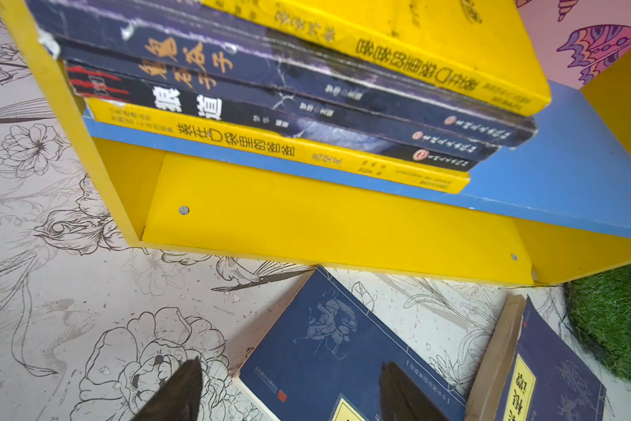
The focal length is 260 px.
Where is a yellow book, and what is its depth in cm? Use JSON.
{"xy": [177, 125], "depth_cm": 12.5}
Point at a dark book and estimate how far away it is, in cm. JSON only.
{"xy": [104, 84], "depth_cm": 10.7}
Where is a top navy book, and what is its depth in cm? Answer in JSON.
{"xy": [159, 28], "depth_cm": 8.6}
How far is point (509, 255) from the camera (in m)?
0.36
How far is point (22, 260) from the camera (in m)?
0.22
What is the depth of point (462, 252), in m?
0.34
